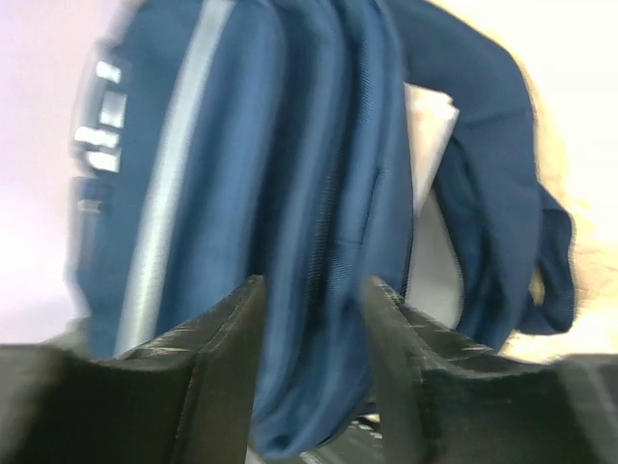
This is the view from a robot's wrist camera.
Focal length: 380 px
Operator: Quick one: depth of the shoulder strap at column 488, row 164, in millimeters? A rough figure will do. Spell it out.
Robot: two hundred seven millimetres
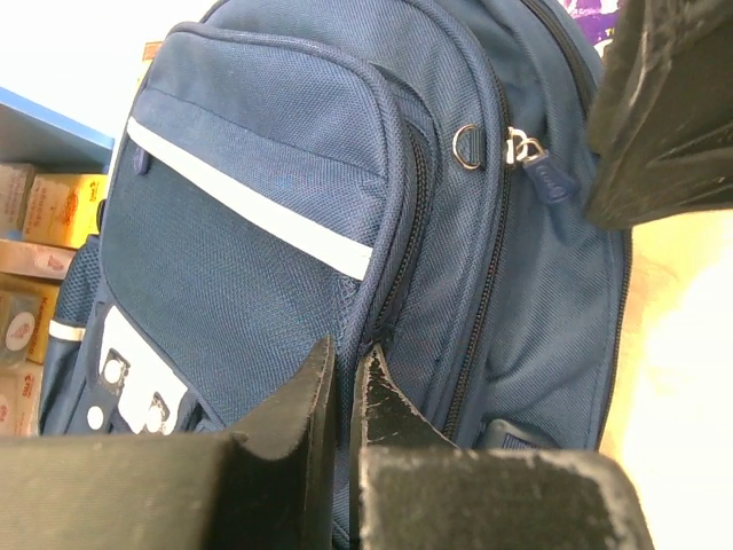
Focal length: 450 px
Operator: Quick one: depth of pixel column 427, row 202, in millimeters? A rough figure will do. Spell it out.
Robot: one hundred thirty-two millimetres
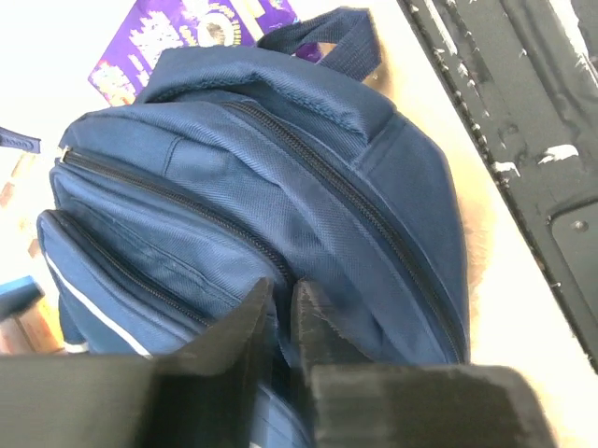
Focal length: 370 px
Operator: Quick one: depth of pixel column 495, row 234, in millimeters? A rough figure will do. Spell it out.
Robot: two hundred thirty-four millimetres
